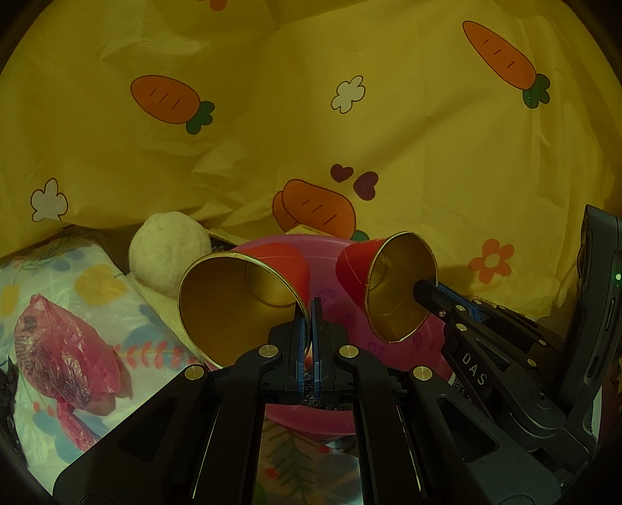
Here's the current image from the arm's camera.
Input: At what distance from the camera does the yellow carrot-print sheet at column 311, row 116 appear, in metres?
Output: 0.352m
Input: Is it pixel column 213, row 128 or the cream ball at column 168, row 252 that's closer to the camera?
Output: The cream ball at column 168, row 252
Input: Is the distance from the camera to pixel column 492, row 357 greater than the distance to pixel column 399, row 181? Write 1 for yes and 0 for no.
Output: 0
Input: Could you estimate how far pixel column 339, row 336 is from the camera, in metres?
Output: 0.092m
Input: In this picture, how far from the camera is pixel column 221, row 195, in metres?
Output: 0.473m
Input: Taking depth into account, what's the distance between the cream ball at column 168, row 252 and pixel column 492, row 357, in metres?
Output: 0.353m
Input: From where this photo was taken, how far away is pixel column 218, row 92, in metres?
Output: 0.339m
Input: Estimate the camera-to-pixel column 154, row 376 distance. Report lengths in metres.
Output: 0.158m
